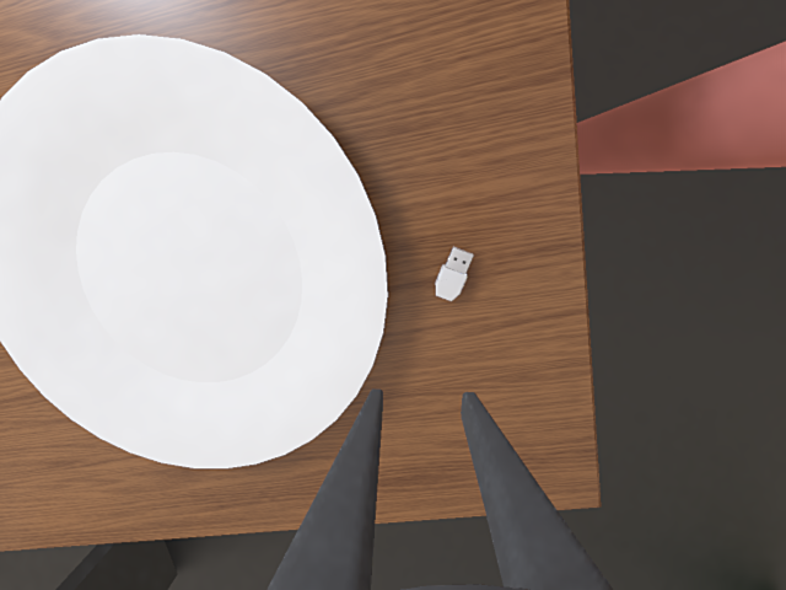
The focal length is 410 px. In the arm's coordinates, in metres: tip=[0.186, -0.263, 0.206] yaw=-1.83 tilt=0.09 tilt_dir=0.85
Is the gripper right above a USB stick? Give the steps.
USB stick: at (453, 274)
Spot straight below the gripper: (427, 302)
Offset right in the picture ≈ 0.015 m
Offset up in the picture ≈ 0.019 m
Picture right, in the arm's axes = (cos(yaw), sin(yaw)) = (cos(-1.83), sin(-1.83)) = (-0.256, -0.967)
Picture up, in the arm's axes = (-sin(yaw), cos(yaw)) = (0.967, -0.256)
Move = offset right × picture right + offset up × picture up = 0.015 × (-0.256, -0.967) + 0.019 × (0.967, -0.256) = (0.015, -0.019) m
Target = tip + move = (0.186, -0.263) + (0.015, -0.019) = (0.201, -0.282) m
Length of the move = √(0.015² + (-0.019)²) = 0.024 m
Lined up (within 0.02 m)? 0.024 ≥ 0.02, so no
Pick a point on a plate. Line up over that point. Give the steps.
Plate: at (183, 253)
Spot straight below the gripper: (427, 302)
Offset right in the picture ≈ -0.148 m
Offset up in the picture ≈ 0.024 m
Picture right, in the arm's axes = (cos(yaw), sin(yaw)) = (cos(-1.83), sin(-1.83)) = (-0.256, -0.967)
Picture up, in the arm's axes = (-sin(yaw), cos(yaw)) = (0.967, -0.256)
Move = offset right × picture right + offset up × picture up = -0.148 × (-0.256, -0.967) + 0.024 × (0.967, -0.256) = (0.061, 0.137) m
Target = tip + move = (0.186, -0.263) + (0.061, 0.137) = (0.247, -0.126) m
Length of the move = √(0.061² + 0.137²) = 0.150 m
Already lined up (within 0.02 m)? 0.150 ≥ 0.02, so no
